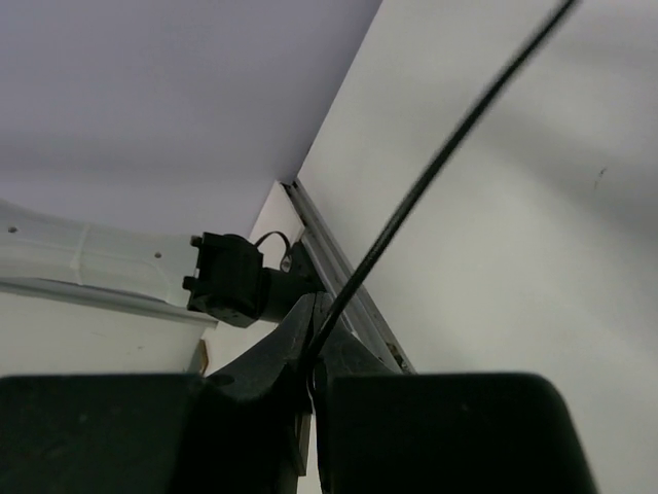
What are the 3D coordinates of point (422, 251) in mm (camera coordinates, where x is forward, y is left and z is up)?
(350, -78, -1)

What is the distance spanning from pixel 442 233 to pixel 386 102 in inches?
8.17

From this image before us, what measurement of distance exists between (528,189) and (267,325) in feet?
1.33

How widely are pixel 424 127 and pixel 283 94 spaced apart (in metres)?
0.33

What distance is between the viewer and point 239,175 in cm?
69.6

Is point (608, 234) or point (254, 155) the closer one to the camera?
point (608, 234)

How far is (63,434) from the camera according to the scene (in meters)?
0.03

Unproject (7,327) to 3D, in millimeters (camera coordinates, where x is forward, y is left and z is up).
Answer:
(701, 565, -136)

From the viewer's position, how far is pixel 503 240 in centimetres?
28.1

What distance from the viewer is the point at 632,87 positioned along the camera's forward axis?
0.23m

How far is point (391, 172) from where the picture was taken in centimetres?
42.3

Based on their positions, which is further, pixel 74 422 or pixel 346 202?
pixel 346 202

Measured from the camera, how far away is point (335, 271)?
0.47m

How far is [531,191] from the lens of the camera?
0.888 ft

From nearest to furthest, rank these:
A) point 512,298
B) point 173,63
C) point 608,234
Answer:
point 608,234 < point 512,298 < point 173,63

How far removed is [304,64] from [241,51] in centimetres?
9.8

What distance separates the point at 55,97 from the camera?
0.56 meters

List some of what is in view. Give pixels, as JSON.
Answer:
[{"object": "thin black cable", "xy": [439, 162]}]
